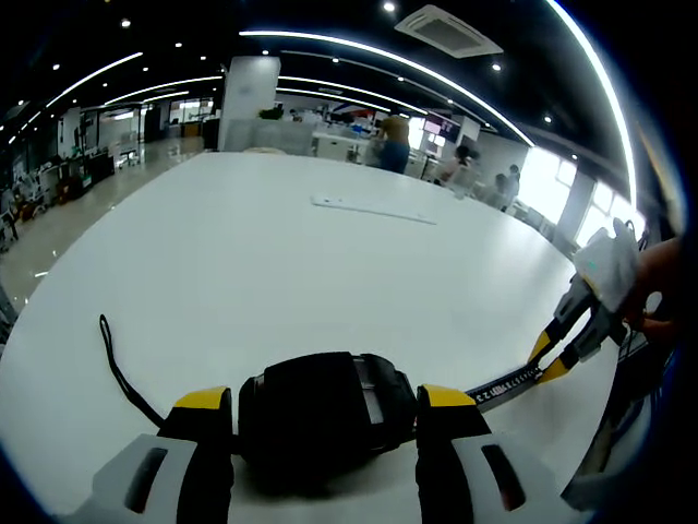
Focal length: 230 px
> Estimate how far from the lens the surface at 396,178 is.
Maybe 90.2 centimeters.
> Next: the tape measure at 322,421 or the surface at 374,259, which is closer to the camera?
That's the tape measure at 322,421.
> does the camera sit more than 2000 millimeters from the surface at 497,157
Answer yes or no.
yes
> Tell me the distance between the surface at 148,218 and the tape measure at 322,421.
Close to 41.2 centimeters.
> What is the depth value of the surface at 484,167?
It's 472.0 centimeters away.
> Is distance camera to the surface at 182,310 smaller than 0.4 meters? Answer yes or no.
yes
